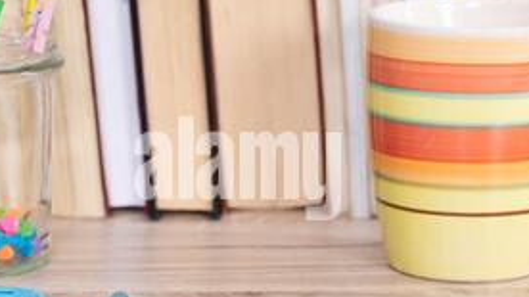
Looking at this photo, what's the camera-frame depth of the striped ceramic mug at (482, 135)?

88.0 centimeters.

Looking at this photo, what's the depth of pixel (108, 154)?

98.5 centimeters.

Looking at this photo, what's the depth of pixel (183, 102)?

97.4 centimeters.

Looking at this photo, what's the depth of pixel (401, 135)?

89.1 centimeters.

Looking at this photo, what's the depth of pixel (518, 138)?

88.4 centimeters.

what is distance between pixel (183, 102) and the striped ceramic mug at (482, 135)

14.8 centimeters.

